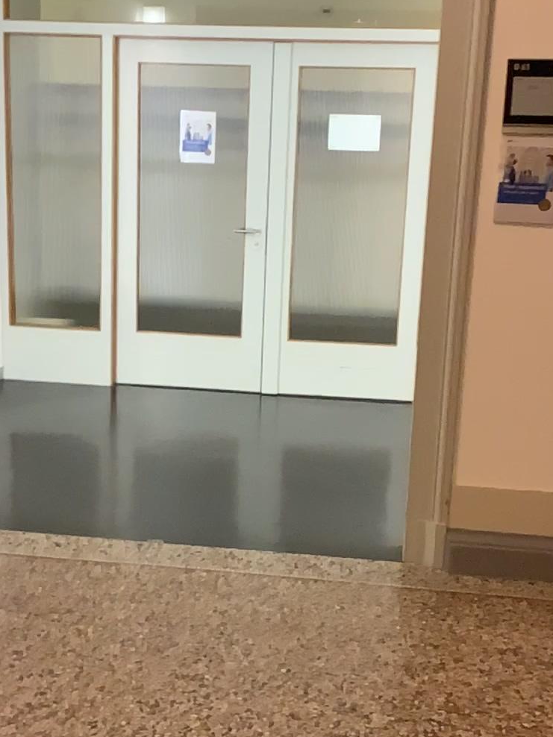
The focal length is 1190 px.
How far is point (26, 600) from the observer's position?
12.8 feet

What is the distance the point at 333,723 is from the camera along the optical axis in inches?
124

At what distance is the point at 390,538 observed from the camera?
462 centimetres

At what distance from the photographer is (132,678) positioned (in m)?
3.37

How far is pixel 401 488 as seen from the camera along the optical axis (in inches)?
179

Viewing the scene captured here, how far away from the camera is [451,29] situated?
404 cm

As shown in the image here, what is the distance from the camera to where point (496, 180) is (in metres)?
4.11

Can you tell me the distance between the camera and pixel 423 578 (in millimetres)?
4254

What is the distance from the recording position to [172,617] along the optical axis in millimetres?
3821
